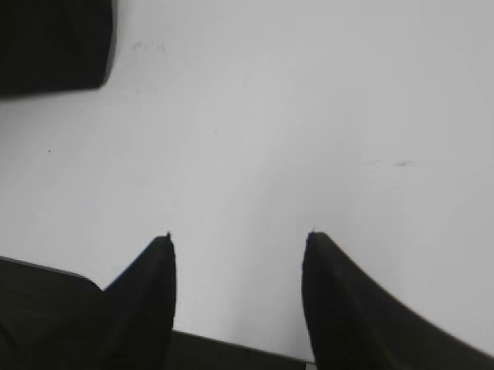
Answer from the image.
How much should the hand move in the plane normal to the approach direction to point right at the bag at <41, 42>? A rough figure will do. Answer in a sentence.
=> The gripper should go 16 cm to the left and 4 cm up.
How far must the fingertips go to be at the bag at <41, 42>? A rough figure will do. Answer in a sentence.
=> It's 32 cm.
